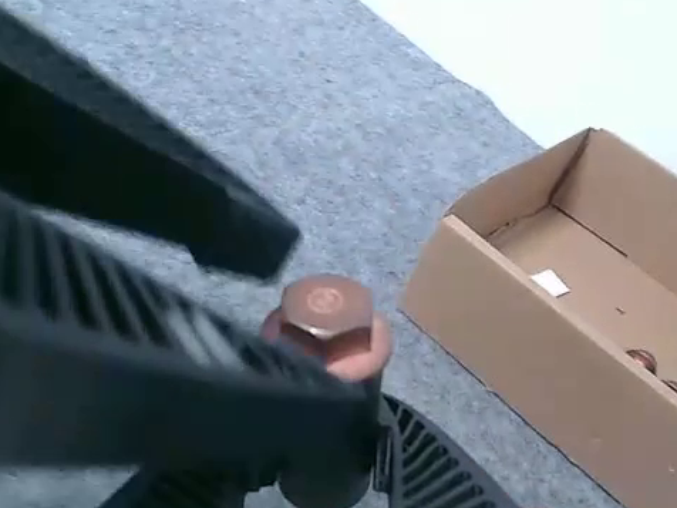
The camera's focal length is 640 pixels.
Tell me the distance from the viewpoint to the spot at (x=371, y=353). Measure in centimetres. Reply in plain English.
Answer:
The spot at (x=371, y=353) sits 10.5 cm from the camera.
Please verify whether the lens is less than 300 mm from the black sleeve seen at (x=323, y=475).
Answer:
Yes
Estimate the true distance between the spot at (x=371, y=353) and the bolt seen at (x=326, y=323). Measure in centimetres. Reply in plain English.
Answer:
A straight line from the spot at (x=371, y=353) to the bolt seen at (x=326, y=323) would be 1.0 cm long.
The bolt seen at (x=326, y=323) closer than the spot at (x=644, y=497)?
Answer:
Yes
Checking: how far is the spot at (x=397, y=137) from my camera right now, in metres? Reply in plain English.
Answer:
The distance from the camera to the spot at (x=397, y=137) is 0.467 m.
